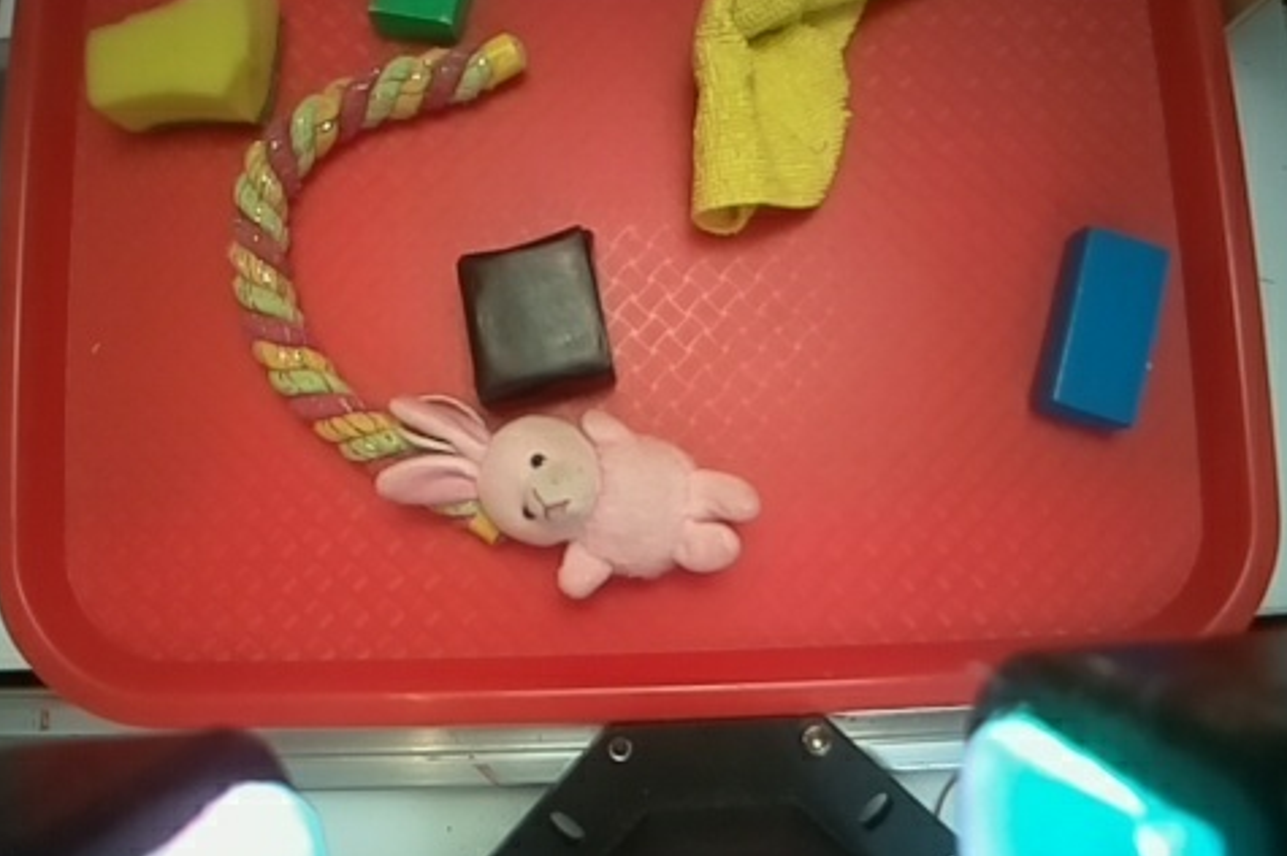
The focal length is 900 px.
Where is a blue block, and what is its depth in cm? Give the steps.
Position in the image: (1112, 280)
Edges: (1083, 423), (1122, 238)
Span in pixels = √((1122 - 1083)² + (423 - 238)²) = 189 px
Actual span ≈ 6.3 cm
Depth = focal length · actual span / span in pixels = 900 · 6.3 / 189 = 30.0 cm
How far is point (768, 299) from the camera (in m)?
0.30
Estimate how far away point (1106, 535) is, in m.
0.29
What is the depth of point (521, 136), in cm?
30.0
